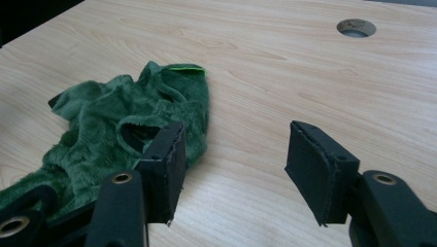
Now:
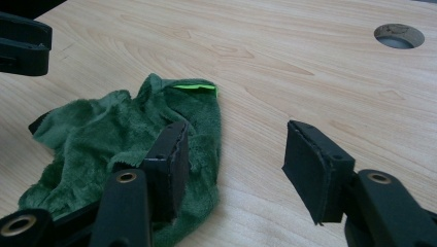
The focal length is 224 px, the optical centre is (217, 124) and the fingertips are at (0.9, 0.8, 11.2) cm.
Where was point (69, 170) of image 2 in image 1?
[85, 131]
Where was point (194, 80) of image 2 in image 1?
[186, 64]
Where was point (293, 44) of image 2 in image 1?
[270, 37]
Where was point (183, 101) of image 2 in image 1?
[177, 79]
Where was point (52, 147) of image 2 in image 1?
[67, 118]
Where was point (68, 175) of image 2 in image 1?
[84, 135]
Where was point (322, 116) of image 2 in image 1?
[292, 89]
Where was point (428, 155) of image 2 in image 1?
[373, 113]
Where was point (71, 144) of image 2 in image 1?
[85, 112]
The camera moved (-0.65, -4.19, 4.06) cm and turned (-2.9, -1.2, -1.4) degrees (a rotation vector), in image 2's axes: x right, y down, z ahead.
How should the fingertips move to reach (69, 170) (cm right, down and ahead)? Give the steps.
Match in image 1: (85, 131)
Lens distortion: small
Without the rotation = (85, 131) rotated by (2.9, 1.2, 1.4) degrees = (91, 117)
Parallax in y = 117 − 170 = -53 px
Pixels from centre = 117 − 124 = -7 px
Depth = (focal length × move down − pixels from centre × move ahead) / parallax = (224 × (-4.19) − (-7) × 4.06) / (-53) = (-938.56 − (-28.42)) / (-53) = -910.14 / (-53) = 17.2 cm
Right of the camera ≈ -11.5 cm
Down from the camera ≈ 3.6 cm
Offset = (right, down, depth) − fingertips = (-11.5, 3.6, 17.2) − (0.9, 0.8, 11.2) = (-12.4, 2.8, 6.0) cm
Would closing now pinch that exact spot? no
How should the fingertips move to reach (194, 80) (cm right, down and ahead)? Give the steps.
Match in image 1: (186, 64)
Lens distortion: small
Without the rotation = (186, 64) rotated by (2.9, 1.2, 1.4) degrees = (192, 51)
Parallax in y = 51 − 80 = -29 px
Pixels from centre = 51 − 124 = -73 px
Depth = (focal length × move down − pixels from centre × move ahead) / parallax = (224 × (-4.19) − (-73) × 4.06) / (-29) = (-938.56 − (-296.38)) / (-29) = -642.18 / (-29) = 22.1 cm
Right of the camera = (x − centre x) × depth / focal length = (194 − 217) × 22.1 / 224 = -2.3 cm
Down from the camera = (y − centre y) × depth / focal length = (80 − 124) × 22.1 / 224 = -4.3 cm
Offset = (right, down, depth) − fingertips = (-2.3, -4.3, 22.1) − (0.9, 0.8, 11.2) = (-3.2, -5.1, 10.9) cm
Would closing now pinch that exact spot? no
